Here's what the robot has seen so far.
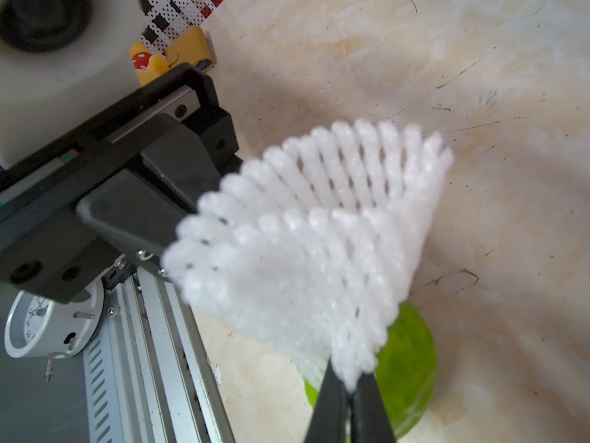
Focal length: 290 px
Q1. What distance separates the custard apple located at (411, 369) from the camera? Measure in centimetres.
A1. 12.8 centimeters

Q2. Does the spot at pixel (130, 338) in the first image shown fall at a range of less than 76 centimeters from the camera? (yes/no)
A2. yes

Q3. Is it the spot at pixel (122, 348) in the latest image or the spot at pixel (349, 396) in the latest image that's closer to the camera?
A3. the spot at pixel (349, 396) in the latest image

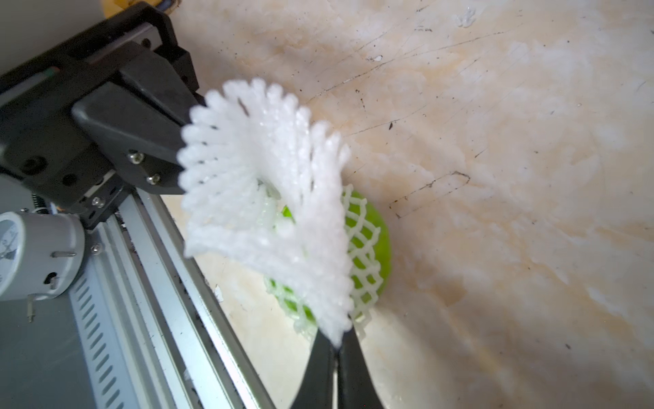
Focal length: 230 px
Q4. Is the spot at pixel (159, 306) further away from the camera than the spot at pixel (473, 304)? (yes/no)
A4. yes

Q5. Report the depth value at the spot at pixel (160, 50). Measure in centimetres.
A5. 13.3 centimeters

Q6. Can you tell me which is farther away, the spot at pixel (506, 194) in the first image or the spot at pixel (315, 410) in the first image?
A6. the spot at pixel (506, 194) in the first image

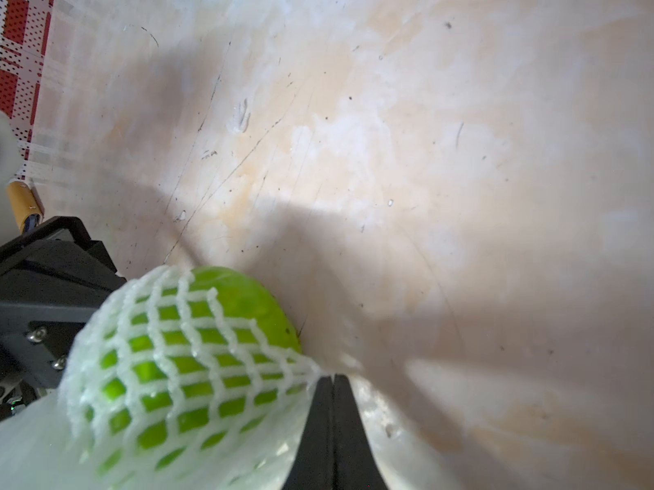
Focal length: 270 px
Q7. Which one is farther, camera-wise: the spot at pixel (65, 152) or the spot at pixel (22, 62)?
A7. the spot at pixel (22, 62)

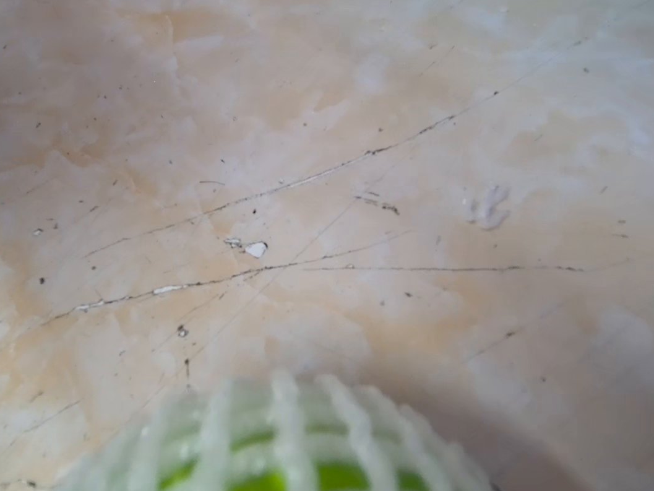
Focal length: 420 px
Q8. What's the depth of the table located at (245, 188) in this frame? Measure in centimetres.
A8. 15.8 centimeters

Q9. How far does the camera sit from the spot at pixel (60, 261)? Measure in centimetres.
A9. 14.2 centimeters

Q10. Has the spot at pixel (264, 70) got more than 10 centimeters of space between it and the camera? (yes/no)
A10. yes

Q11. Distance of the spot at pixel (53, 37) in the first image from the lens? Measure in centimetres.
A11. 6.9 centimeters

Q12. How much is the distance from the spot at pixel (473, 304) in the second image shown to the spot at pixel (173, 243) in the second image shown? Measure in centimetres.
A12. 26.0 centimeters

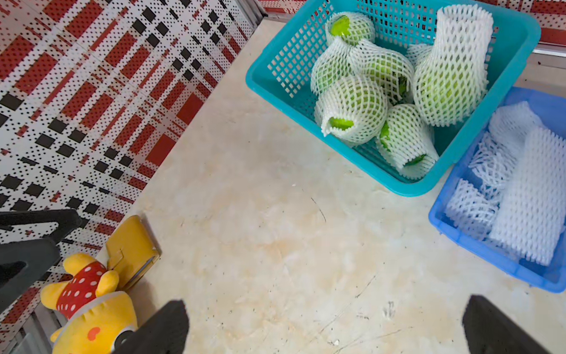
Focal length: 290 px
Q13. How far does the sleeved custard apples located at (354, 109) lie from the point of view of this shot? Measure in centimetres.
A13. 32.4 centimeters

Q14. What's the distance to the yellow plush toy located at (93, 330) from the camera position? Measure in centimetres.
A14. 46.0 centimeters

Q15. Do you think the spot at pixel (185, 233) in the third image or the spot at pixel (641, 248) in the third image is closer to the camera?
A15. the spot at pixel (641, 248) in the third image

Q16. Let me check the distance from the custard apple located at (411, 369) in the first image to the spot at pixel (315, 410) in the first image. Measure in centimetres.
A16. 7.6 centimeters

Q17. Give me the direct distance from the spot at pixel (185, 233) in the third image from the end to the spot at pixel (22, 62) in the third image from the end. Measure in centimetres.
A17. 59.1 centimeters

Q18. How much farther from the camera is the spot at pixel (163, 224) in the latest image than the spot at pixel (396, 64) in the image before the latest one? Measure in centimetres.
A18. 39.8 centimeters

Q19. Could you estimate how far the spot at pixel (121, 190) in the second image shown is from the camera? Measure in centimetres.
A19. 26.1 centimeters

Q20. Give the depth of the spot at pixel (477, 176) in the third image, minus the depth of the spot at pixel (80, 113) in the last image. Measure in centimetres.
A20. -48.3 centimeters

